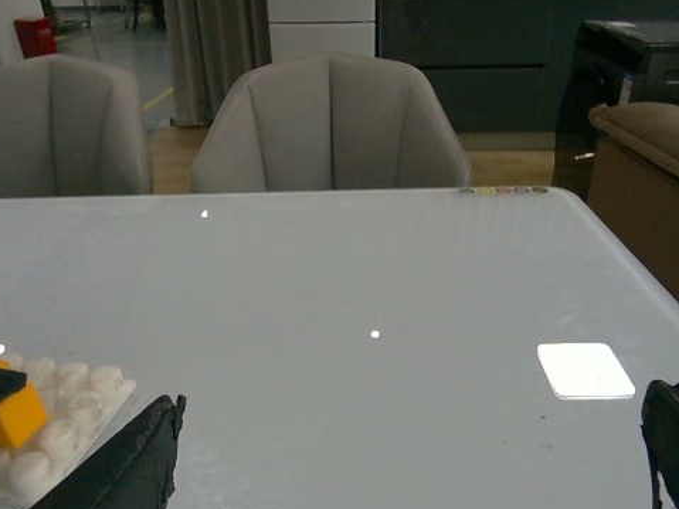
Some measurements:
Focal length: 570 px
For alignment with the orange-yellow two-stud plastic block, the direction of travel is left.
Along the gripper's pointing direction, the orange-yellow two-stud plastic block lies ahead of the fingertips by 20.1 cm.
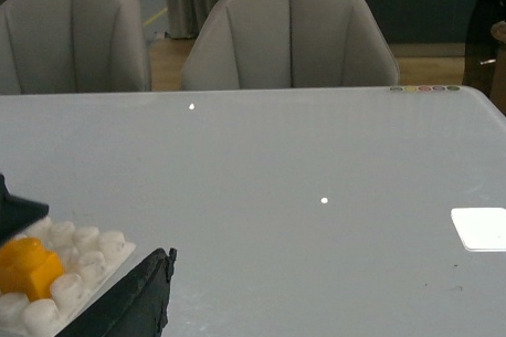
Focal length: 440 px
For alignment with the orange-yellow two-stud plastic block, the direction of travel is left.
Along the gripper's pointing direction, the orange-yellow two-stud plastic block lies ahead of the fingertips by 20.0 cm.
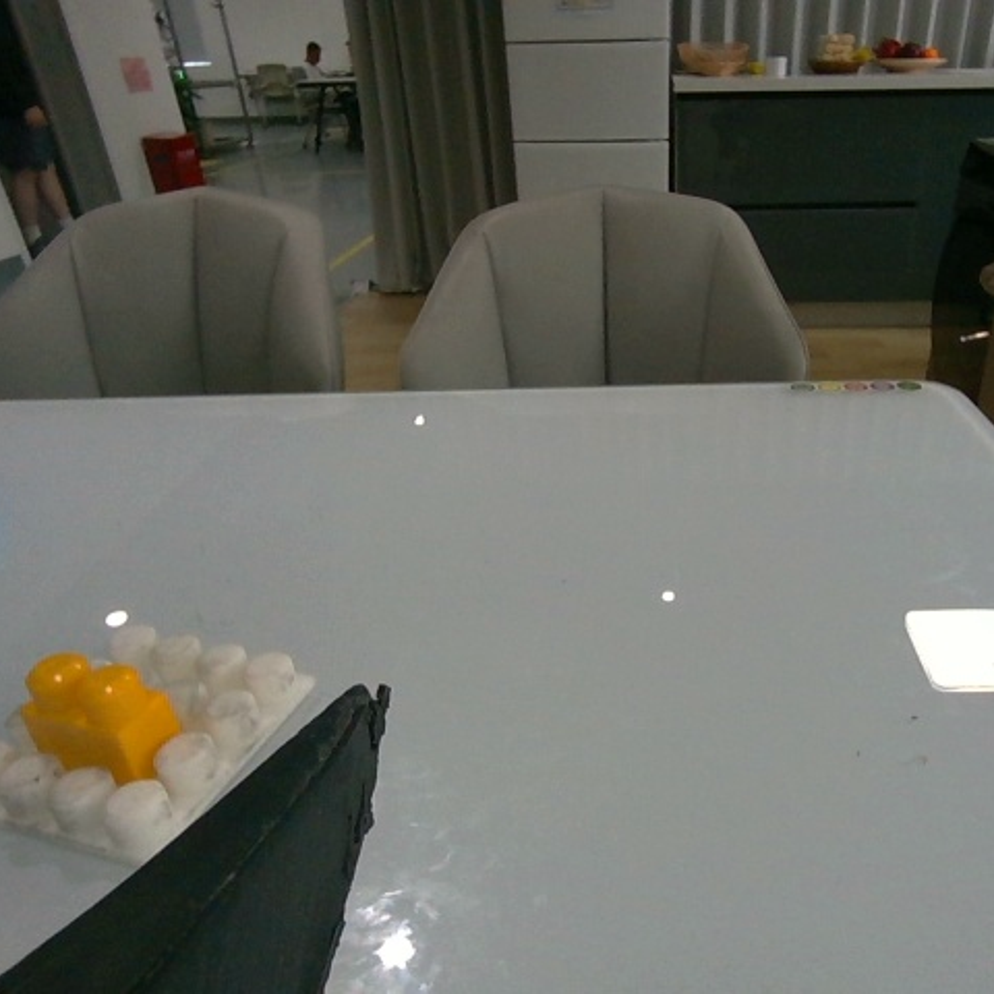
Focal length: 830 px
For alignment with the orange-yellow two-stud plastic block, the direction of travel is left.
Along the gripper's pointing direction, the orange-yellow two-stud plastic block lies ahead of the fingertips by 20.4 cm.
